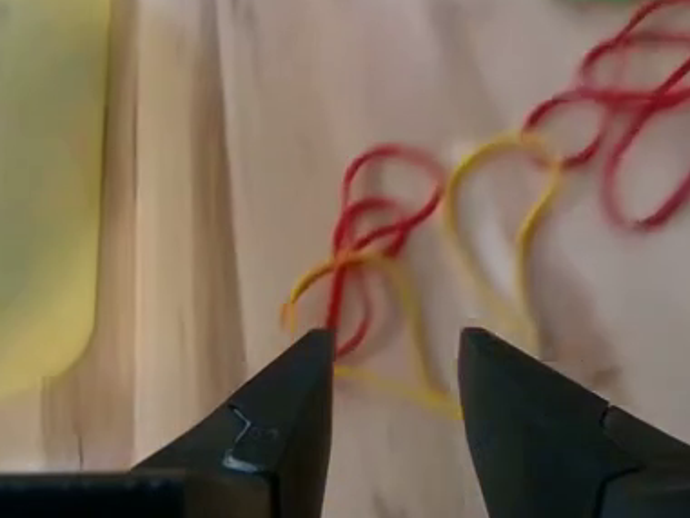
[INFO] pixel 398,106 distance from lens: 20 centimetres
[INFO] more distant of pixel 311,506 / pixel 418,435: pixel 418,435
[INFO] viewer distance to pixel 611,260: 15 centimetres
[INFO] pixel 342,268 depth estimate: 18 centimetres
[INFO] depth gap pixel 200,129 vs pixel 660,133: 8 centimetres
